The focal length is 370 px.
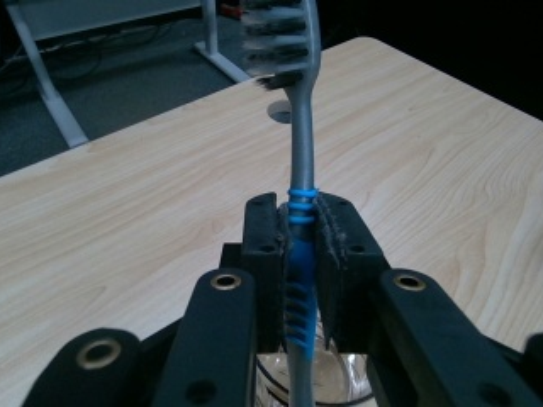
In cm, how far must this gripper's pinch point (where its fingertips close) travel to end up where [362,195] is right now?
27.0

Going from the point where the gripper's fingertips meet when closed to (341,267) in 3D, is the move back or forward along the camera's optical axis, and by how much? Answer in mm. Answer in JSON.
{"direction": "back", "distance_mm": 33}

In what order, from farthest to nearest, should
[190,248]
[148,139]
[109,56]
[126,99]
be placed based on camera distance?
[109,56], [126,99], [148,139], [190,248]

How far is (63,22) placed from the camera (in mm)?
1302

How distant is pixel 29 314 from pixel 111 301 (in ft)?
0.19

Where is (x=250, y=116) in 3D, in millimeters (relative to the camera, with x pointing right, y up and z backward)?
(-26, 104, -440)

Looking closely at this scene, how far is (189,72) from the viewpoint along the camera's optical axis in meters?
1.71

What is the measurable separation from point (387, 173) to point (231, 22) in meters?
1.94

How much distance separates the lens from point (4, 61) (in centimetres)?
156.0

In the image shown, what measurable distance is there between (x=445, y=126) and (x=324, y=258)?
0.43 m

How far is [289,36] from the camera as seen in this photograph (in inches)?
3.58

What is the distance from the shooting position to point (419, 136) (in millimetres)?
436

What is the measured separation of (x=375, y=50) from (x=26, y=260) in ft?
1.75

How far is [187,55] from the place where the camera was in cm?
180.2

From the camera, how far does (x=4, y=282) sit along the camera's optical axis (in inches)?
11.10

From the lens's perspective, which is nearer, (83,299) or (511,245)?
(83,299)

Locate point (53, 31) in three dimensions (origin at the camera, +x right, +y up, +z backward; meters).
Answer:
(-0.793, 0.626, -1.305)

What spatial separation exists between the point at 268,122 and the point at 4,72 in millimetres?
1761

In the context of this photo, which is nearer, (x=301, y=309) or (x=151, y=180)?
(x=301, y=309)

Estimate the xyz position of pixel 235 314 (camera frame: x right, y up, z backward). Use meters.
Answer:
(-0.006, -0.019, -0.064)

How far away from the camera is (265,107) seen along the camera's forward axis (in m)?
0.46

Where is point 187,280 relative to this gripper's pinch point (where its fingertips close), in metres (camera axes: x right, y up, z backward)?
(-0.074, -0.060, -0.183)

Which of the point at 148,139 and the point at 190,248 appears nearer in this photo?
the point at 190,248

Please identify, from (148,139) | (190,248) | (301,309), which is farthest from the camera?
(148,139)

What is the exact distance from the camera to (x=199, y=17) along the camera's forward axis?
207.3 cm

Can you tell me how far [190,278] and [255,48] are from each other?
23.5 centimetres

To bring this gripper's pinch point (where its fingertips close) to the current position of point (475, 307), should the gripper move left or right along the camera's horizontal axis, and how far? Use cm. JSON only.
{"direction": "right", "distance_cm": 15.6}
